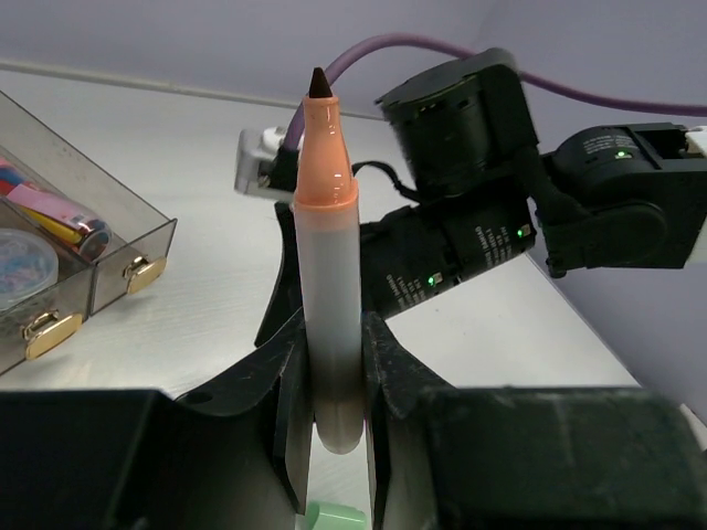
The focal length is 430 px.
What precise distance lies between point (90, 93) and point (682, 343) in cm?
89.7

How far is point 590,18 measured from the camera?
700 millimetres

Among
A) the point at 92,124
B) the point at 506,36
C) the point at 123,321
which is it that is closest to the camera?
the point at 123,321

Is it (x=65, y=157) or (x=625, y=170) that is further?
(x=65, y=157)

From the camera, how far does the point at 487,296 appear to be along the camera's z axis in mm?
620

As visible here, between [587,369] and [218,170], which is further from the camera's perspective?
[587,369]

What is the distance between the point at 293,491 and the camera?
6.7cm

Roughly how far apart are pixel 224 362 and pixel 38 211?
18.4cm

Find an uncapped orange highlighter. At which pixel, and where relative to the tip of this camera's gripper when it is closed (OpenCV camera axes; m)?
(328, 254), offset (0.000, -0.020, -0.057)

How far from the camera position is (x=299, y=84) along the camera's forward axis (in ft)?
2.43

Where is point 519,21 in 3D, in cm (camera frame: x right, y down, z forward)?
(29.9, -45.7, 78.3)

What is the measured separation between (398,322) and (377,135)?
1.455 feet

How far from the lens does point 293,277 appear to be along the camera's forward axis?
0.30 m

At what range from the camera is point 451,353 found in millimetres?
503

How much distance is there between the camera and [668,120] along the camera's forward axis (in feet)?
2.05

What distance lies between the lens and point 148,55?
57.7cm

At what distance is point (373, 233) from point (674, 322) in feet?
2.11

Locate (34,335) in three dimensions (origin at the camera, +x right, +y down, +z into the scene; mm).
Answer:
(-202, 40, 269)
